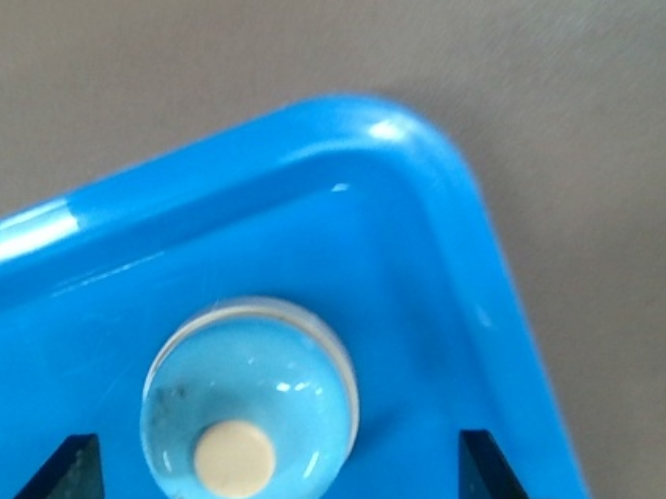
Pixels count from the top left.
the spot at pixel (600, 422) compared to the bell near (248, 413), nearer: bell near (248, 413)
